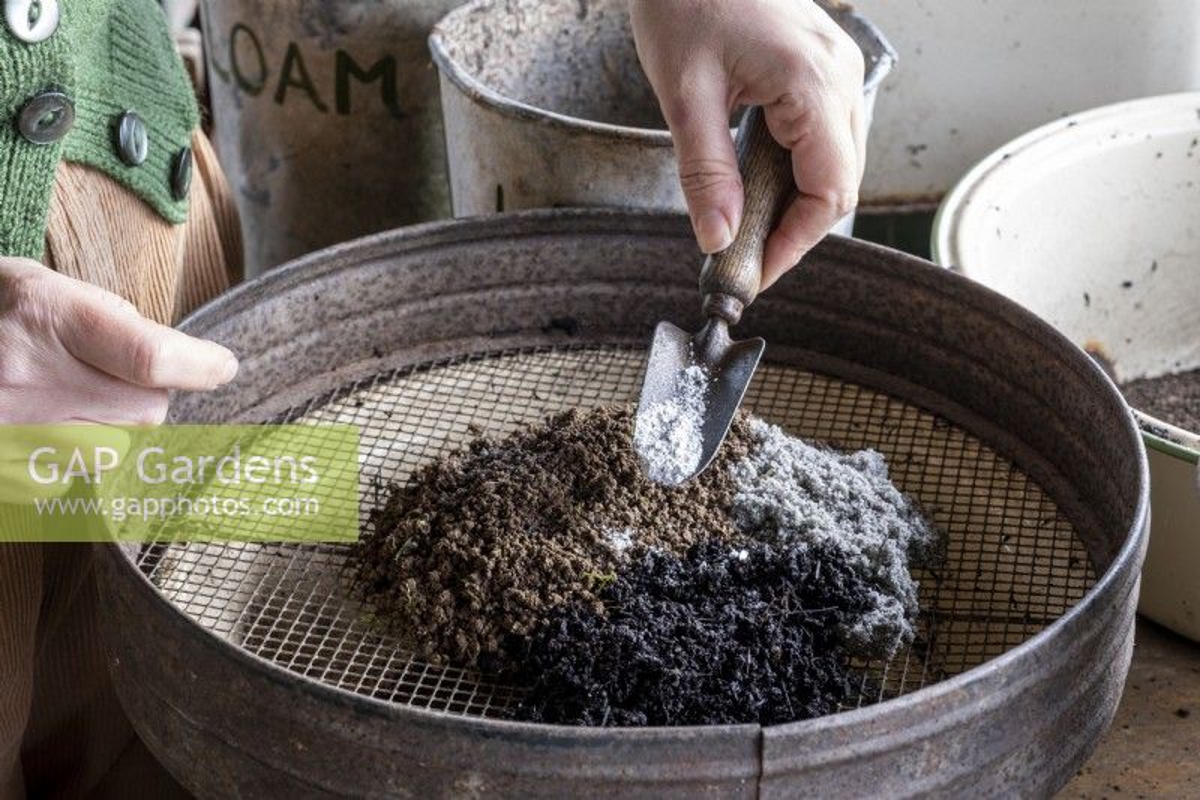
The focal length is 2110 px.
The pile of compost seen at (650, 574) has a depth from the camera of 84.6 cm.
